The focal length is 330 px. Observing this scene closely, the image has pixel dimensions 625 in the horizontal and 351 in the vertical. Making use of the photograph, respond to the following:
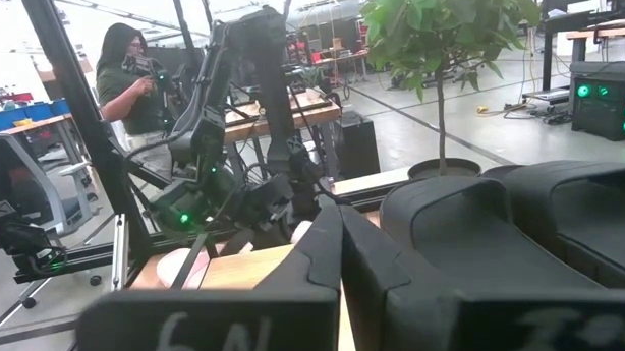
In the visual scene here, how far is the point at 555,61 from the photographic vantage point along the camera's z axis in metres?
4.211

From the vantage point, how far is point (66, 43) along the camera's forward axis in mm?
563

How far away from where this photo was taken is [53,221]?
2048 millimetres

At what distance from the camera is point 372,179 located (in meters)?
0.830

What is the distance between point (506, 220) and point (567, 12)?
15.827ft

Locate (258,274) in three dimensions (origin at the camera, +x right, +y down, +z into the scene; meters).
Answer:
(-0.053, 0.095, 0.320)

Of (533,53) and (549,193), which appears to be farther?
(533,53)

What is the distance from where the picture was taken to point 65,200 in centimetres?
215.6

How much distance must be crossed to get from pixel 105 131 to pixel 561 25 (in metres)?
4.712

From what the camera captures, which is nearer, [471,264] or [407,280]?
[407,280]

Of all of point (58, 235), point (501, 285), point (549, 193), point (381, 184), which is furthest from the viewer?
point (58, 235)

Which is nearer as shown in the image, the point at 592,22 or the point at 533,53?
the point at 592,22

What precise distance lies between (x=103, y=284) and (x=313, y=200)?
2152 mm

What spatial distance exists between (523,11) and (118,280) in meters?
0.776

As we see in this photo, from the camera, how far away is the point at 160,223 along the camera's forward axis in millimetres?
464

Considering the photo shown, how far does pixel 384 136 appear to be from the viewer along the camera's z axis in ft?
13.122

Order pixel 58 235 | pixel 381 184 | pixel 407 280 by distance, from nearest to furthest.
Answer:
pixel 407 280, pixel 381 184, pixel 58 235

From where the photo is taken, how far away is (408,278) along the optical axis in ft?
0.211

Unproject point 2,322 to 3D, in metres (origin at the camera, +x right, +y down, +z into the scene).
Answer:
(-1.900, 0.900, 2.003)

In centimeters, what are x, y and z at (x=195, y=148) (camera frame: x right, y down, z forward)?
(-16.6, -3.9, 46.9)

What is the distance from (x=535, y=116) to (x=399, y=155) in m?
1.827

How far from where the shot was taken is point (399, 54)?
453 millimetres

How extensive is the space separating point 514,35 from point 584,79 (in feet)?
12.748
